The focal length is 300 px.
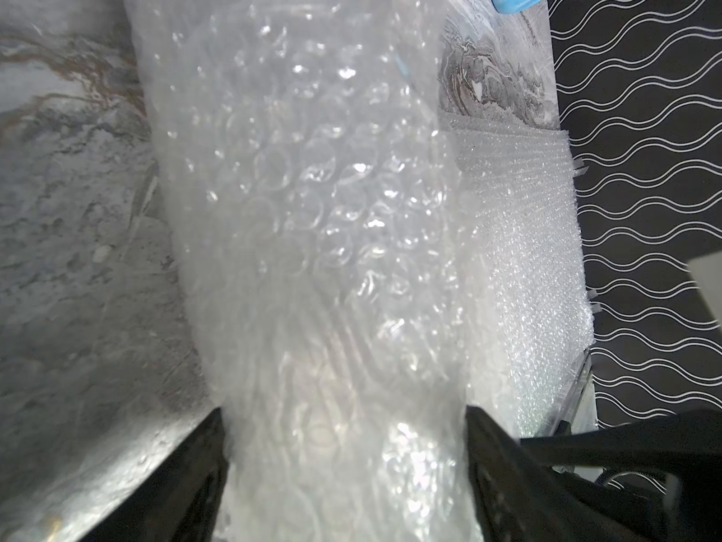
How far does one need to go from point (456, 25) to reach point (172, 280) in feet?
0.967

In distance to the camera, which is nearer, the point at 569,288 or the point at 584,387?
the point at 569,288

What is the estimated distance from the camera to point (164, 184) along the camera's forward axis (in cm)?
10.4

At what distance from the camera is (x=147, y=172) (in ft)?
0.338

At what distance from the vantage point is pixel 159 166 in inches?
4.11

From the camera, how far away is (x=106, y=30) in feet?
0.309

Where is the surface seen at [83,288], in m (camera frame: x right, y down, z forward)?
(-0.087, 0.005, 0.092)

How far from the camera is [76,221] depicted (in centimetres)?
9.1

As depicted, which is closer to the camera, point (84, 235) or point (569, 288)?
point (84, 235)

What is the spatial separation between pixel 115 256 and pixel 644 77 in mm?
676

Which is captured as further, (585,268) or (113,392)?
(585,268)

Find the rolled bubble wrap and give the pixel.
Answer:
[321, 235]

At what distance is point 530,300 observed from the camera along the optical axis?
1.135ft

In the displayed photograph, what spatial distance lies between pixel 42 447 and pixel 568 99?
0.706 m

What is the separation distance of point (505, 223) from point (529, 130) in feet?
0.483

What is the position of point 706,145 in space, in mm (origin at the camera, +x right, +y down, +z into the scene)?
(482, -164, 433)

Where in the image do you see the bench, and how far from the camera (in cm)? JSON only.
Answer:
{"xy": [40, 235], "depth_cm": 8.5}

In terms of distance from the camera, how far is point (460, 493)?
0.095 metres

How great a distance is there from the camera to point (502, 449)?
0.078 metres
